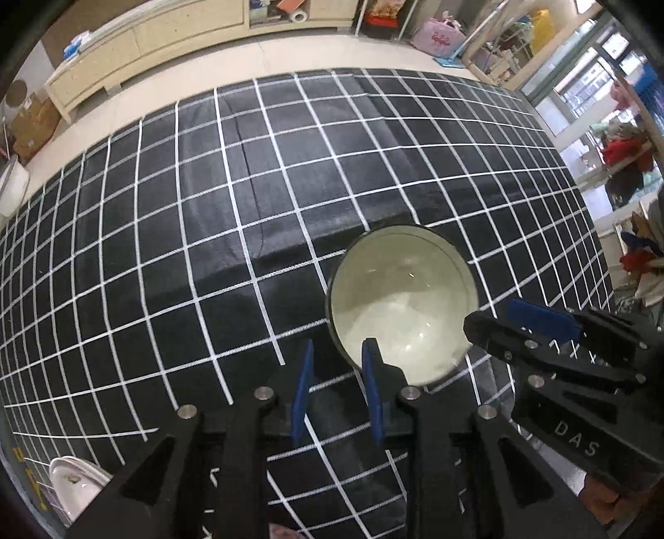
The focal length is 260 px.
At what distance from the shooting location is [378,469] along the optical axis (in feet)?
0.57

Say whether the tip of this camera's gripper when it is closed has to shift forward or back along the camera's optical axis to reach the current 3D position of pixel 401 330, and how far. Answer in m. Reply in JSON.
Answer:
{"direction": "forward", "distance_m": 0.051}

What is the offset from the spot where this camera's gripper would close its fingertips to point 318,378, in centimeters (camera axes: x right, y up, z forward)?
(-1.4, -4.2, 5.3)

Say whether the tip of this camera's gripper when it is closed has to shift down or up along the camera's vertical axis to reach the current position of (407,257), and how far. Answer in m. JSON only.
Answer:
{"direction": "up", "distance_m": 0.050}

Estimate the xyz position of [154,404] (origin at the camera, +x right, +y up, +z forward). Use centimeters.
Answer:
(-15.3, -10.6, 15.2)

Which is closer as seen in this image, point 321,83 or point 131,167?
point 131,167

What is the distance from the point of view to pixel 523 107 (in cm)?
35.8

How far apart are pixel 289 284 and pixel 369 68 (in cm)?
33.2

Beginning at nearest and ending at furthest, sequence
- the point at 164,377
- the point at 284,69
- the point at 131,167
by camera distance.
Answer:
the point at 164,377, the point at 131,167, the point at 284,69

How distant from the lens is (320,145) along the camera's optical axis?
22.7cm

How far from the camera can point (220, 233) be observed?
0.634ft

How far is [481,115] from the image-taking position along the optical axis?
0.980 feet

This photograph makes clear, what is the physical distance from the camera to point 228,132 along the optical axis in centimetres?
21.4

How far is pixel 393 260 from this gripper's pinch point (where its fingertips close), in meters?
0.08

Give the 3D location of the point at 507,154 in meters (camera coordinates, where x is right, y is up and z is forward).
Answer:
(0.260, 0.188, 0.288)

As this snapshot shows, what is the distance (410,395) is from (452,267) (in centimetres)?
11.7

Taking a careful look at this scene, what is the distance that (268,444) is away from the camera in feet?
0.20

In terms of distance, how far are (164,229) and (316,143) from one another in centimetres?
16.5

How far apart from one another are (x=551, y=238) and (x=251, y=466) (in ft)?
1.36

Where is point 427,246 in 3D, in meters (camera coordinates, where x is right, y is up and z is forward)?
(0.063, 0.022, 0.168)

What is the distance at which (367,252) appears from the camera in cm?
16.6

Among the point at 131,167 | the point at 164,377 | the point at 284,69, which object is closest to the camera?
the point at 164,377

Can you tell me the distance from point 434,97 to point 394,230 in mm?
284

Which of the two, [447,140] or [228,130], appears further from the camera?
[447,140]

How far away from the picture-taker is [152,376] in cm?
15.8

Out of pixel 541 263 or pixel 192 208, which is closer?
pixel 192 208

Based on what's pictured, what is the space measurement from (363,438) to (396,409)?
0.454 feet
